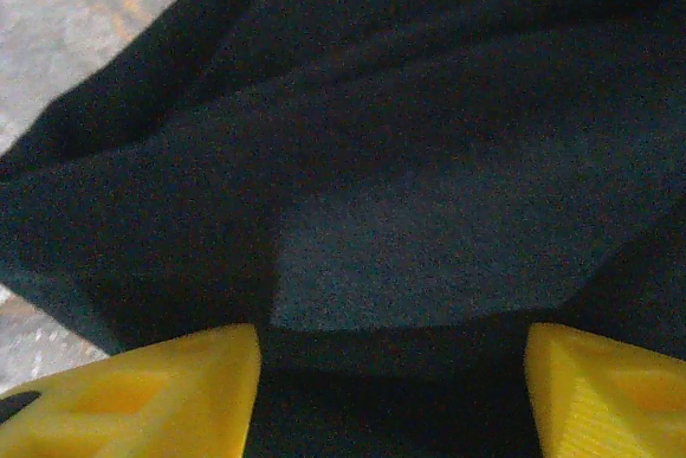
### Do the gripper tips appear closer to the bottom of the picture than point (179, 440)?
no

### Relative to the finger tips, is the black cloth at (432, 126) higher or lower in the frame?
higher

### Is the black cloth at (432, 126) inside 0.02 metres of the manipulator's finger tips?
no

